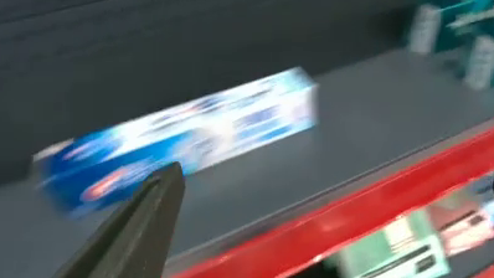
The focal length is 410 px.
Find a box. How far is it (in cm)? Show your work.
Location: (205, 130)
Opposite edges: (45, 187), (314, 99)
Size in the image = √((314 - 45)² + (187 - 99)²) = 283 px
Actual size ≈ 21.3 cm
Depth = focal length · actual size / size in the image = 410 · 21.3 / 283 = 30.9 cm
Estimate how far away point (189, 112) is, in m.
0.320
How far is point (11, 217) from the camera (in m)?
0.322
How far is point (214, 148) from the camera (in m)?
0.325
